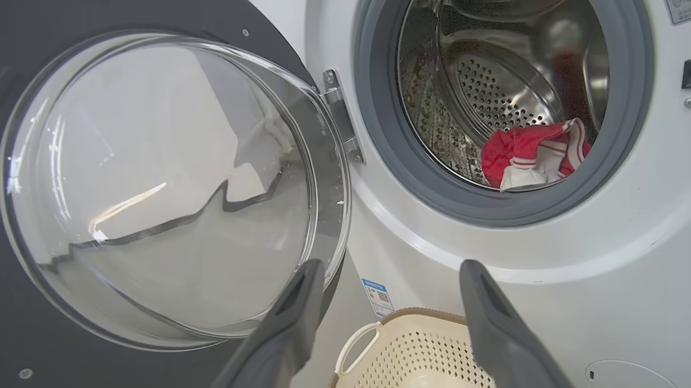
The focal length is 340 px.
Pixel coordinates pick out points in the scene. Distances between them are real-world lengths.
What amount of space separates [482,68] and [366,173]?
32.5 centimetres

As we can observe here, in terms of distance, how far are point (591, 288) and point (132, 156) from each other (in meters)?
0.468

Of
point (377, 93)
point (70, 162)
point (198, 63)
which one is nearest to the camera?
point (70, 162)

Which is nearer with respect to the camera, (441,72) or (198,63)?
(198,63)

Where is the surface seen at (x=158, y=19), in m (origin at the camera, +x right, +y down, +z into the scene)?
(-0.158, -0.148, 0.305)

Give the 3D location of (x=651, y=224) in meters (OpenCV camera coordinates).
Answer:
(0.286, 0.027, 0.282)

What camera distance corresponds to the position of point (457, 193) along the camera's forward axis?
465 mm

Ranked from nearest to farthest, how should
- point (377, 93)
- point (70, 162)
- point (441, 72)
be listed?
point (70, 162), point (377, 93), point (441, 72)

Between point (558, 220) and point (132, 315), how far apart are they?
0.422 meters

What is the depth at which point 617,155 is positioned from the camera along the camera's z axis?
27.9 cm

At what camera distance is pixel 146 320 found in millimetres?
286

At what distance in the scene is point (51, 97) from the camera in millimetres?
245

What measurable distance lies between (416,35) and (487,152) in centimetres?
24.5

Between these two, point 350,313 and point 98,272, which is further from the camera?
point 350,313

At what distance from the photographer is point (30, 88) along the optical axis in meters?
0.237

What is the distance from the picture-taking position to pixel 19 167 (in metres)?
0.231

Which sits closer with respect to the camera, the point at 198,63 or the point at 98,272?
the point at 98,272

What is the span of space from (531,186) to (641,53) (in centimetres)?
22.3

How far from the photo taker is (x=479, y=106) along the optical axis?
67.2 cm

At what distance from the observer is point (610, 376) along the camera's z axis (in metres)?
0.375

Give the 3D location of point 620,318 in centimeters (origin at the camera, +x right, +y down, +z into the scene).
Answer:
(30.4, 13.8, 33.1)

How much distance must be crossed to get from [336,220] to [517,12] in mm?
453

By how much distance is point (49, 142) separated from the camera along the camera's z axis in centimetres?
24.5
